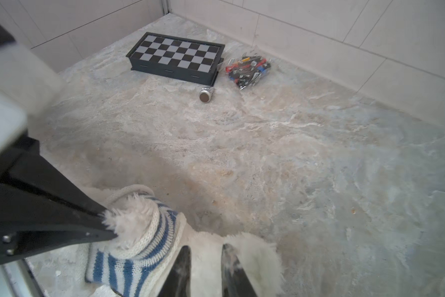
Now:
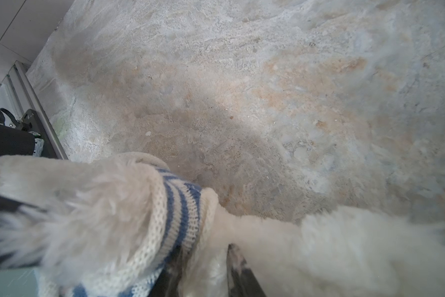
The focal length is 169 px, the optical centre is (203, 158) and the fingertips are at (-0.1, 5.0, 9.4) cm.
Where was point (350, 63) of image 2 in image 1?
[227, 172]
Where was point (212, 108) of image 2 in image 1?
[155, 187]
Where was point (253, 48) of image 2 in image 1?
[182, 154]
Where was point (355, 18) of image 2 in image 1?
[229, 151]
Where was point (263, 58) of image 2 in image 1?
[188, 161]
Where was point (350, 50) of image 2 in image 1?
[227, 166]
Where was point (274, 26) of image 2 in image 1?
[194, 145]
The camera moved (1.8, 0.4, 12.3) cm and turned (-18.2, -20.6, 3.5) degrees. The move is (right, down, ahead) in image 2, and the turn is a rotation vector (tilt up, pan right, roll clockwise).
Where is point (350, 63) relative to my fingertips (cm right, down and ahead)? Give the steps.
Match in image 1: (227, 172)
Lens distortion: small
With the camera's turn undone = (227, 172) rotated by (18.2, 20.6, -3.5) degrees = (297, 111)
Disparity in x = 297 - 350 = -53 px
Pixels from centre = 297 - 203 = 94 px
Depth = (focal length * move right - pixels from centre * move ahead) / disparity = (169 * 1.8 - 94 * 12.3) / (-53) = (304.2 - 1156.2) / (-53) = -852 / (-53) = 16.1 cm
Right of the camera: about 14.0 cm
Down from the camera: about -8.4 cm
Offset = (right, down, depth) - fingertips = (14.0, -8.4, 16.1) - (-0.1, 5.0, 9.4) = (14.1, -13.4, 6.7) cm
If I closed now, would that point be between the fingertips? no
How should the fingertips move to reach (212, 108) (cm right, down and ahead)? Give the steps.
Match in image 1: (155, 187)
Lens distortion: small, but non-square pixels can throw off triangulation
Estimated depth: about 20.7 cm
Right of the camera: about 1.1 cm
Down from the camera: about -5.7 cm
Offset = (right, down, depth) - fingertips = (1.1, -5.7, 20.7) - (-0.1, 5.0, 9.4) = (1.2, -10.7, 11.3) cm
If I closed now, would that point be between the fingertips? no
